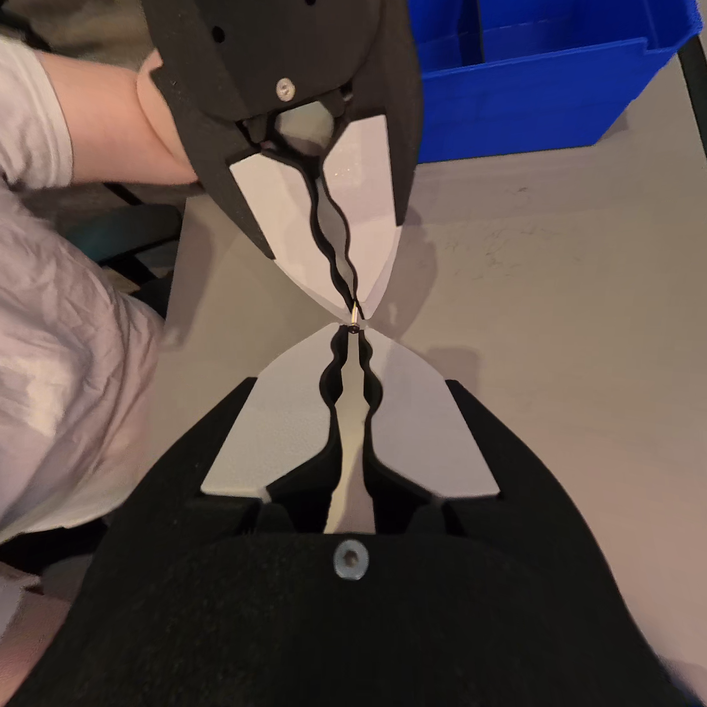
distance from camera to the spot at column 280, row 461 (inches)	2.7
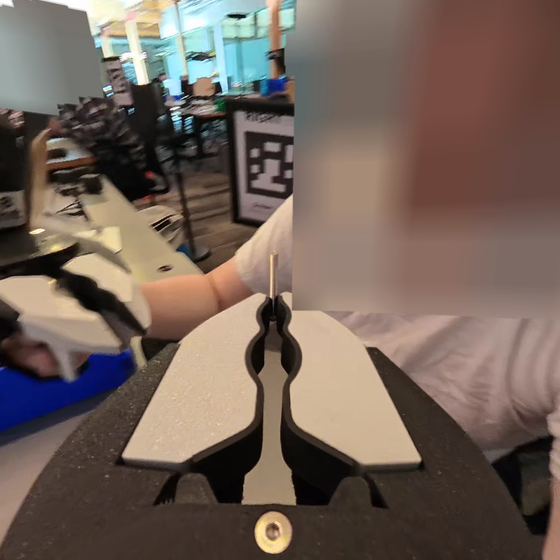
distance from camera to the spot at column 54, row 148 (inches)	71.1
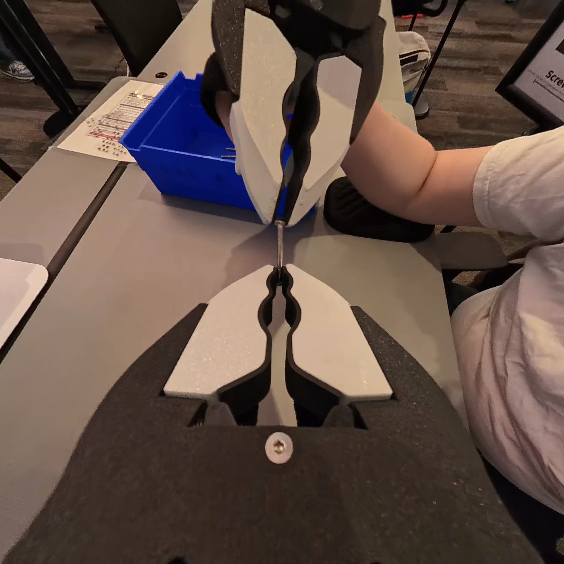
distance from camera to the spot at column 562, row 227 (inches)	9.7
